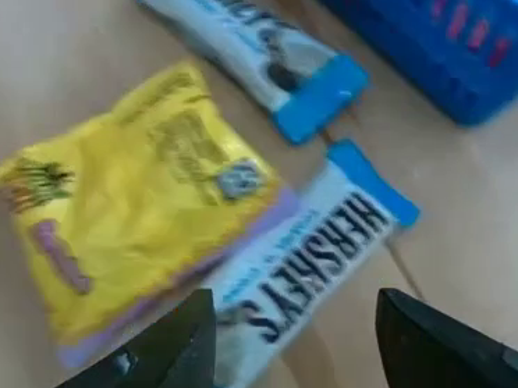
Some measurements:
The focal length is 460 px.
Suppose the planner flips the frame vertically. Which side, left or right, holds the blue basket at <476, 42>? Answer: right
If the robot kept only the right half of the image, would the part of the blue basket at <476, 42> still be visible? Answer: yes
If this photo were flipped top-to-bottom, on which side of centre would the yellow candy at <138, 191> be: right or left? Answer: left
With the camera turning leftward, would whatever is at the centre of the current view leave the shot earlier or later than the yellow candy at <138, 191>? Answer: earlier
